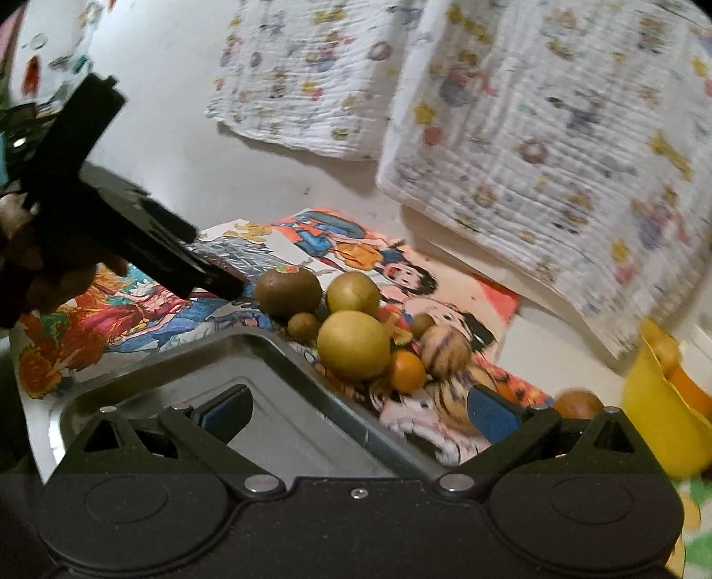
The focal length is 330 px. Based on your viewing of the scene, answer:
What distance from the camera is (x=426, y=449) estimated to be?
23.4 centimetres

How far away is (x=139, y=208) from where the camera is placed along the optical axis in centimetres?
17.6

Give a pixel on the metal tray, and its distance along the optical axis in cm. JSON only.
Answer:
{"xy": [285, 428], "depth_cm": 22.1}

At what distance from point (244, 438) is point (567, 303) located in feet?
1.37

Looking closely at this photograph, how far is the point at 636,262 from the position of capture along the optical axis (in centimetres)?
30.2

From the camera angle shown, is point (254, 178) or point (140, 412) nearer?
point (140, 412)

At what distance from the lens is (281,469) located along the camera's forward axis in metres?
0.19

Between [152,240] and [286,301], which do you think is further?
[286,301]

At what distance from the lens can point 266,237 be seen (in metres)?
0.43

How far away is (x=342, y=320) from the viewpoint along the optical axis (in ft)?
0.88

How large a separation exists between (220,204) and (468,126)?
631 millimetres

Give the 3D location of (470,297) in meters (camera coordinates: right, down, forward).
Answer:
(0.156, -0.014, 0.453)

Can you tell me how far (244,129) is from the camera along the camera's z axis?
24.07 inches

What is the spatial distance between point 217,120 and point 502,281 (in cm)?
73.0

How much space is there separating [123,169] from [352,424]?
4.943 ft

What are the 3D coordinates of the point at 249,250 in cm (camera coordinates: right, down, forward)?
(-14.0, -7.2, 40.2)

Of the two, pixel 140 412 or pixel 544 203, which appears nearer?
pixel 140 412

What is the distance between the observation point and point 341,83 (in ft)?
1.47
